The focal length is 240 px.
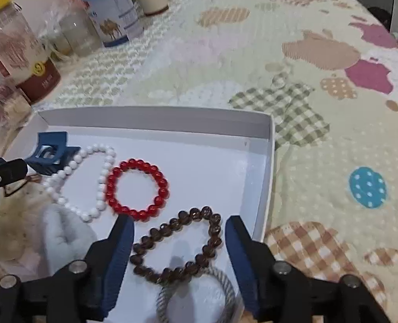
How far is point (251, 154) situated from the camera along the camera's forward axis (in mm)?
224

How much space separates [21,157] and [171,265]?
0.280m

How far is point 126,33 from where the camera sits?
442 mm

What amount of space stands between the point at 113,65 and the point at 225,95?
0.242 m

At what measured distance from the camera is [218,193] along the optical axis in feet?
0.677

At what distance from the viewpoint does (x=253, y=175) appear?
210 mm

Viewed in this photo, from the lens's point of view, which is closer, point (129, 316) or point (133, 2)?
point (129, 316)

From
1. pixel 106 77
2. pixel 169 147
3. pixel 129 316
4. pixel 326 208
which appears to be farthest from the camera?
pixel 106 77

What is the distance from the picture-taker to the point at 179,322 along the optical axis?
0.147 metres

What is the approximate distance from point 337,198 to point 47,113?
38.2 cm

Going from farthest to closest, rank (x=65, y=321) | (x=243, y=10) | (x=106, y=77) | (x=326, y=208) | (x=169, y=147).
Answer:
(x=243, y=10) → (x=106, y=77) → (x=169, y=147) → (x=326, y=208) → (x=65, y=321)

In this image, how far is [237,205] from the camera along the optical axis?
197mm

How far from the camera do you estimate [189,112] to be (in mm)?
236

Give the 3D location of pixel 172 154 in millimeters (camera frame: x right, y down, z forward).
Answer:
(-26, -7, 242)

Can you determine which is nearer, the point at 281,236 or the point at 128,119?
the point at 281,236

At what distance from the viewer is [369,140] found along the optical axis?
204 mm

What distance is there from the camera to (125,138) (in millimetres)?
270

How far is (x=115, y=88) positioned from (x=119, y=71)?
52mm

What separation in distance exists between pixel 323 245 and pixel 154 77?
30.5cm

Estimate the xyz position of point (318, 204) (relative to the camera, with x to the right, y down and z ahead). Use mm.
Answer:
(100, 35, 182)

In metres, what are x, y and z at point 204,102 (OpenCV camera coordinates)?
(0.007, -0.070, 0.282)

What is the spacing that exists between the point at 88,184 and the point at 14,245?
0.109 m

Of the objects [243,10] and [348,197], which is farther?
[243,10]
